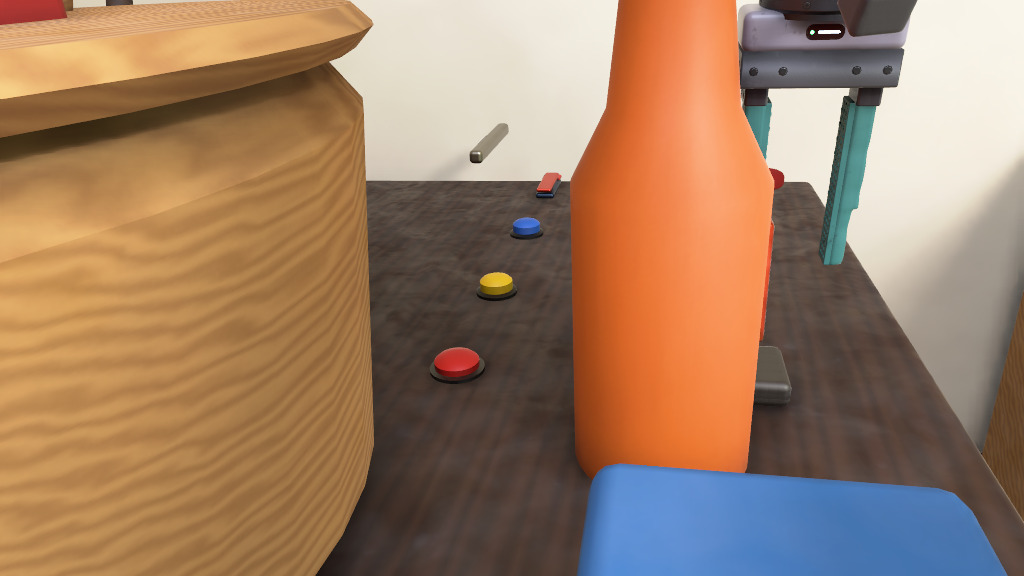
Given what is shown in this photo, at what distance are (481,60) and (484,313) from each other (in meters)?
0.63

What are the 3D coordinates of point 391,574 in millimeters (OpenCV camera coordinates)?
(-64, 152, 388)

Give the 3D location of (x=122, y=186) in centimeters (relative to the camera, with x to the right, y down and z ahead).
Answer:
(-11.5, -3.0, 21.5)

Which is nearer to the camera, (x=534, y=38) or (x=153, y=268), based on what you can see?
(x=153, y=268)

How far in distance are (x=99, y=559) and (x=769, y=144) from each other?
1.10 metres

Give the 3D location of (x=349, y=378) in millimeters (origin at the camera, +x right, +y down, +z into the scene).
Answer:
(-81, 45, 362)

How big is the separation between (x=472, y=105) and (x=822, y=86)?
0.87 meters

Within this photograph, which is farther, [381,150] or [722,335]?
[381,150]

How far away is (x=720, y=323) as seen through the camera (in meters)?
0.38

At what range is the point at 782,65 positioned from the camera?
0.39 m

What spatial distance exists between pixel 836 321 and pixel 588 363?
312 millimetres

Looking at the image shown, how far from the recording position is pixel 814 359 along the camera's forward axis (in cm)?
57.0

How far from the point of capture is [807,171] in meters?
1.15

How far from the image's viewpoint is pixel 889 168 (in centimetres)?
112.1

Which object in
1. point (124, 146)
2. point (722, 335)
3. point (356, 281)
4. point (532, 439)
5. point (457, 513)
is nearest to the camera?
point (124, 146)

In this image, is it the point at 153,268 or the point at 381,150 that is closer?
the point at 153,268

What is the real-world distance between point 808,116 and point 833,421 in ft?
2.46

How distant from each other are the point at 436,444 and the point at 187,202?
0.30 metres

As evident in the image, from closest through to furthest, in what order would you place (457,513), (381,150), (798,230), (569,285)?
1. (457,513)
2. (569,285)
3. (798,230)
4. (381,150)

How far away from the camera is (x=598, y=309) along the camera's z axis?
1.306 feet

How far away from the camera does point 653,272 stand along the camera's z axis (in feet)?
1.21

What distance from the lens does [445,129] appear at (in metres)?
1.23

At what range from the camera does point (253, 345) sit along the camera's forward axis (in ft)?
0.89
